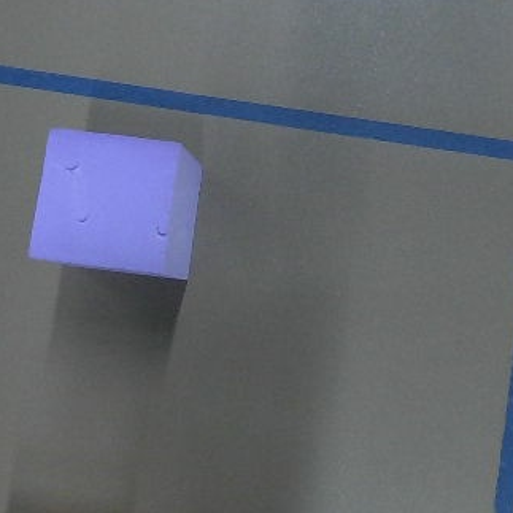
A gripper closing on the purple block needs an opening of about 3.0 inches.
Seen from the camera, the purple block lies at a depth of 13.0 inches.
